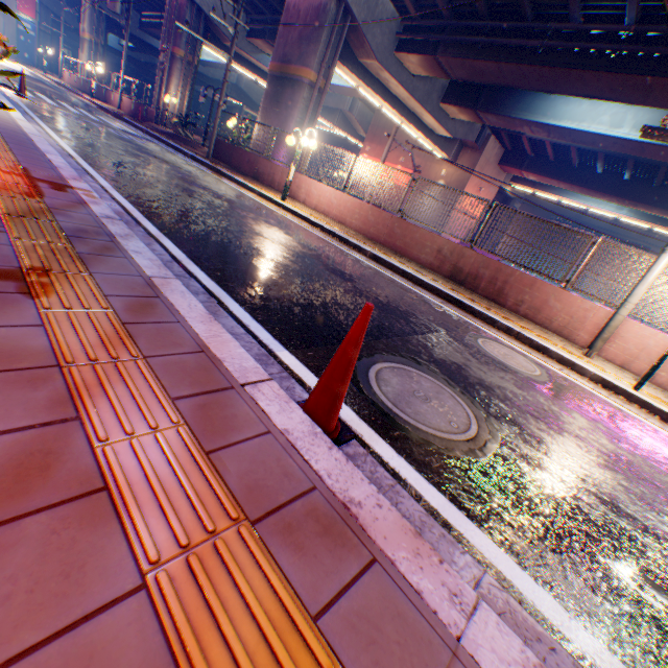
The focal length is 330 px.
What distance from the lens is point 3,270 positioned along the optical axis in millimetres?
1921

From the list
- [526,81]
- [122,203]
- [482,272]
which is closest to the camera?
[122,203]

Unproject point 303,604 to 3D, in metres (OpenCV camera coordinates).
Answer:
(-0.09, 0.82, 1.01)

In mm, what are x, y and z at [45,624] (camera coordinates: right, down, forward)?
(-670, 674, 775)

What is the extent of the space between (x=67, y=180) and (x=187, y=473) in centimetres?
451

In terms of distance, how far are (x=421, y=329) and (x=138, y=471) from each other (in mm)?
4273

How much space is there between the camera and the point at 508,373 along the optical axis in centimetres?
466

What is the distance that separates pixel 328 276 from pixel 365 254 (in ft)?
12.1

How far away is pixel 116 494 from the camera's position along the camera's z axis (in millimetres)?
1082

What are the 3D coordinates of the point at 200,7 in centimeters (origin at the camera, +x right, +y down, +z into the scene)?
(-858, -2103, 2153)

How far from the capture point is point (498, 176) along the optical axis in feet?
99.6

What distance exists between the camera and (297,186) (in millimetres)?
13297

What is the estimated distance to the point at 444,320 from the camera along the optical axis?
5.96m

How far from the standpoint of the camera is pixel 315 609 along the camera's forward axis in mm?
1013

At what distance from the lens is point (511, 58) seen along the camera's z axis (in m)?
13.3

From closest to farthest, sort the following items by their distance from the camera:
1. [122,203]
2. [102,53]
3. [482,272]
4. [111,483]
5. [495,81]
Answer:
[111,483]
[122,203]
[482,272]
[495,81]
[102,53]

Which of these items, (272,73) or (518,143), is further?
(518,143)

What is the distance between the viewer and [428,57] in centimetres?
1560

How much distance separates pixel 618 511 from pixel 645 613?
3.11 feet

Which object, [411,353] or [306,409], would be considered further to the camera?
[411,353]

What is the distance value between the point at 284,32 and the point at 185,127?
10.6 meters

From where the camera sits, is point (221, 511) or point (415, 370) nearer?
point (221, 511)

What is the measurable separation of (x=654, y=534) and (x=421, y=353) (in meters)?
2.39
